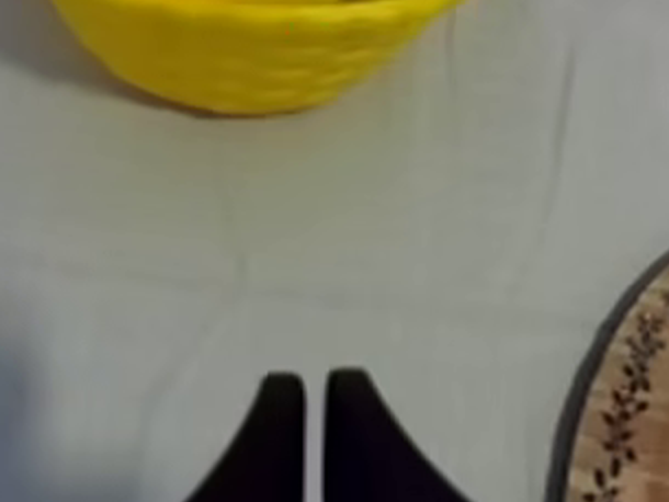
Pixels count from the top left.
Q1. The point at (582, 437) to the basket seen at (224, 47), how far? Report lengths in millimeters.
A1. 240 mm

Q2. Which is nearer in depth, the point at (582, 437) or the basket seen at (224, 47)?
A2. the basket seen at (224, 47)

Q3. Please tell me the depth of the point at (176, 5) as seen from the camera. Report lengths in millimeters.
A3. 290 mm

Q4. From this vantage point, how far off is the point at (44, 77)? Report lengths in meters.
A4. 0.401 m

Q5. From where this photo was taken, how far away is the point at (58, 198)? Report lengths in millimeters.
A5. 386 mm

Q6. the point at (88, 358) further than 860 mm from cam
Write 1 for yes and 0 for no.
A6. 0

